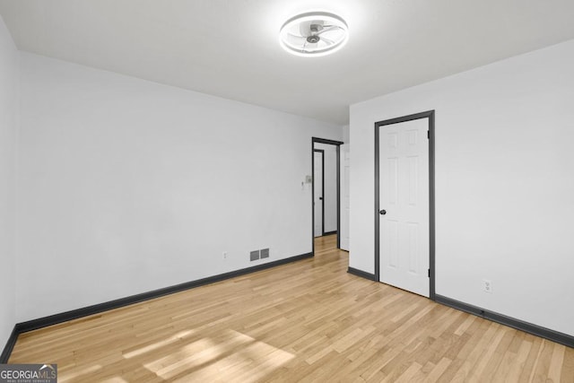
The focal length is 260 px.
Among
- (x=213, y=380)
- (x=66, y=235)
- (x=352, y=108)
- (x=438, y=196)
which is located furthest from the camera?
(x=352, y=108)

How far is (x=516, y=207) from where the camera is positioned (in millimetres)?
2566

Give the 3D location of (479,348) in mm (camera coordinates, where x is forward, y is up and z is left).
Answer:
(2229, -1350, -1655)

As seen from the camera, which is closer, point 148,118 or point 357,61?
point 357,61

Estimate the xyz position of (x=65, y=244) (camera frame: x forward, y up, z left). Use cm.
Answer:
(263, -54, 226)

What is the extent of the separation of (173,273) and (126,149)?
1.63 meters

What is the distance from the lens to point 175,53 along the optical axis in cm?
250

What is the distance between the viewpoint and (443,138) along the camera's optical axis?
3.08m

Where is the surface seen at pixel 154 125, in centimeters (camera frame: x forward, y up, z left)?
(321, 82, 164)

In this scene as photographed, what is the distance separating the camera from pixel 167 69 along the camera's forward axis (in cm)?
285

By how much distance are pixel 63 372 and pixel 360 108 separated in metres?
4.37

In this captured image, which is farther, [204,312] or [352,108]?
[352,108]

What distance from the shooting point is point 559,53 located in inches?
92.0

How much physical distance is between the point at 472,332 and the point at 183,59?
3.89m

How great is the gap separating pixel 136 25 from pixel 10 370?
8.92ft

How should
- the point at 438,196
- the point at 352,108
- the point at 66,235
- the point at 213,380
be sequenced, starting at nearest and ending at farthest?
the point at 213,380 < the point at 66,235 < the point at 438,196 < the point at 352,108

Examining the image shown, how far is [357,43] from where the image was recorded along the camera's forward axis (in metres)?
2.30

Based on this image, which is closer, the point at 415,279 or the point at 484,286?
the point at 484,286

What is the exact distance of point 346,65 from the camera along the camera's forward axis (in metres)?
2.74

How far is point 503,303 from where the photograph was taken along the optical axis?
2.63m

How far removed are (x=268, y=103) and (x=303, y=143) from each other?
43.9 inches

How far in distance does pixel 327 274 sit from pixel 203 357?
7.87 feet

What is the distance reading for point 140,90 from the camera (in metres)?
3.10
